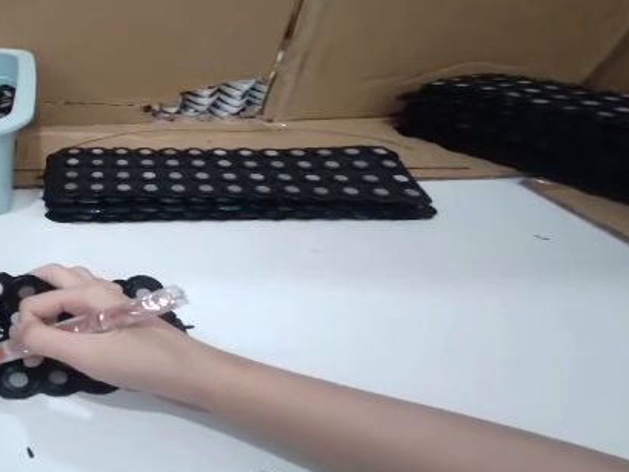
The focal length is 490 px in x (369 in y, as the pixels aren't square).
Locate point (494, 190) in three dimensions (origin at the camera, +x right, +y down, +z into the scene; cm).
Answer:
(13.7, -5.4, 58.4)

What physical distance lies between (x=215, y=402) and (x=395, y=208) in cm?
30.8

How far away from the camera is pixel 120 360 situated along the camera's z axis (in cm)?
22.0

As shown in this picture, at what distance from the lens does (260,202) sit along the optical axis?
1.468ft

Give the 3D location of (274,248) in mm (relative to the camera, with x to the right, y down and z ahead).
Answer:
(-25, 13, 423)

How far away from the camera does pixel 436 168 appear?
0.595m

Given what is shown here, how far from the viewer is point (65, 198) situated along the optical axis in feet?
1.244

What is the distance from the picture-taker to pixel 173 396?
0.760ft

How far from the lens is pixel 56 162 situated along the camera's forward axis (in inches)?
16.20

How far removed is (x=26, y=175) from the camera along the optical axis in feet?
1.407

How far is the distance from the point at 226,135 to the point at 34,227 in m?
0.286

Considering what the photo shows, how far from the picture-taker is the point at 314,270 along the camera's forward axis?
412mm

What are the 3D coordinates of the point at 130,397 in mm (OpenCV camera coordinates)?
(-86, 118, 264)

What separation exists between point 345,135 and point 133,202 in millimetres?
303

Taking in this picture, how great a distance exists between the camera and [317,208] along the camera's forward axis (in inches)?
18.55
